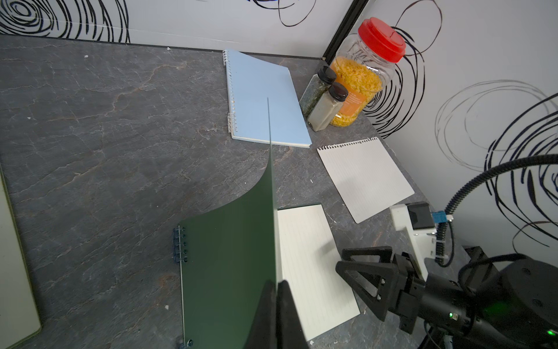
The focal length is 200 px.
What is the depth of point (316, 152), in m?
0.465
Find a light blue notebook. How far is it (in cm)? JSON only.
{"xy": [258, 80], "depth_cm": 49.7}
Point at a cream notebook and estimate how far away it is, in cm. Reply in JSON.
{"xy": [322, 295], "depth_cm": 31.0}
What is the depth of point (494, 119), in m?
0.452
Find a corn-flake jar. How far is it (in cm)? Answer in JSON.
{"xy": [369, 53], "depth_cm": 40.6}
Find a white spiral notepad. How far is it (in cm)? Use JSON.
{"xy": [373, 185], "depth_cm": 48.3}
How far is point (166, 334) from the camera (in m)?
0.223
